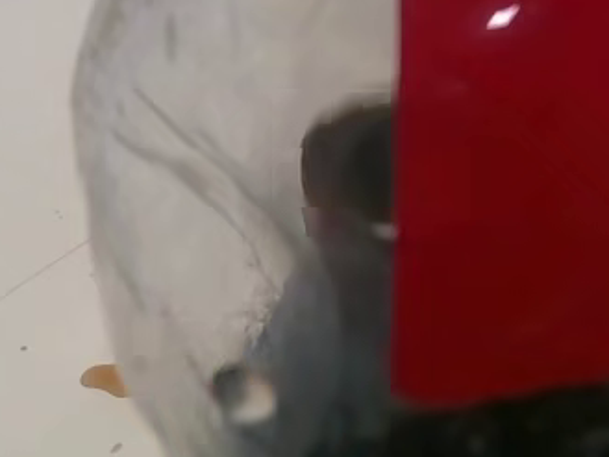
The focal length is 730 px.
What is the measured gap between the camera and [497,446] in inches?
4.41

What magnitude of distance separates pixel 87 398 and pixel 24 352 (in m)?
0.030

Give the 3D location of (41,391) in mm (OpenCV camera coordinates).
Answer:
(-73, 46, 220)

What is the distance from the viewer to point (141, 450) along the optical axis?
0.661 feet

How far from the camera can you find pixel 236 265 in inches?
7.91

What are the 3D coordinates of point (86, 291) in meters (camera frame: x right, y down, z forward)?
(-0.070, 0.020, 0.250)

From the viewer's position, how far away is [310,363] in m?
0.176

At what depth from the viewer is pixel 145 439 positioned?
0.204 metres

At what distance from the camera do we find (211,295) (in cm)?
19.7

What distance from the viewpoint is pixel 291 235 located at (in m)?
0.207

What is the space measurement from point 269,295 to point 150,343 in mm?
32

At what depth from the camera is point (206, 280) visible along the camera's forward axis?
20.1 cm
